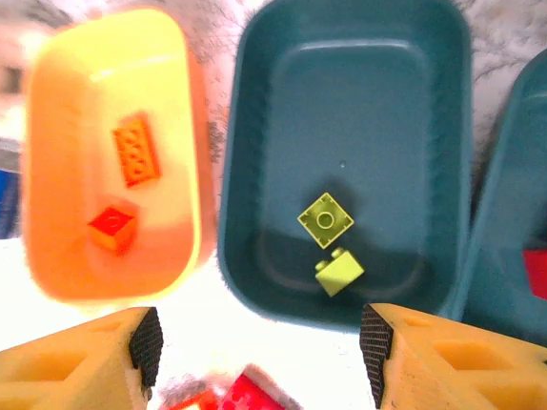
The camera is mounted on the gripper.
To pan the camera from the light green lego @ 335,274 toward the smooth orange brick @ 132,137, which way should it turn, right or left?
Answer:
left
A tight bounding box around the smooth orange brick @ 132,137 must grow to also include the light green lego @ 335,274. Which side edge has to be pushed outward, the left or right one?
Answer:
right
